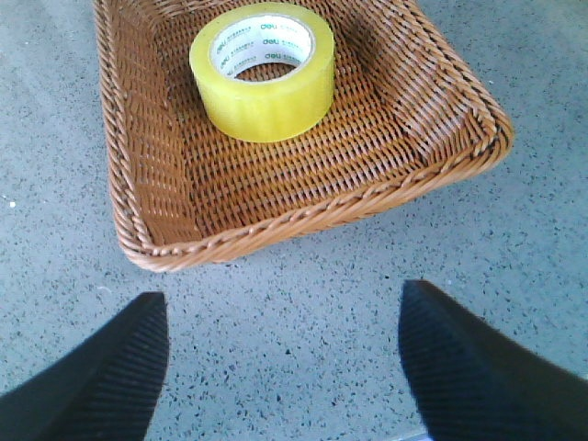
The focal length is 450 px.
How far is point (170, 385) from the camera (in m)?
0.273
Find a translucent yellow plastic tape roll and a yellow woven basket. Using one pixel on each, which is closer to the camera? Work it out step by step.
Translucent yellow plastic tape roll: at (255, 34), depth: about 37.5 cm
Yellow woven basket: at (413, 126), depth: about 33.8 cm
Comparison: 33.8 < 37.5
Closer to the camera: yellow woven basket
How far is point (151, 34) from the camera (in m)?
0.435
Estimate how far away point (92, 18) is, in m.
0.480
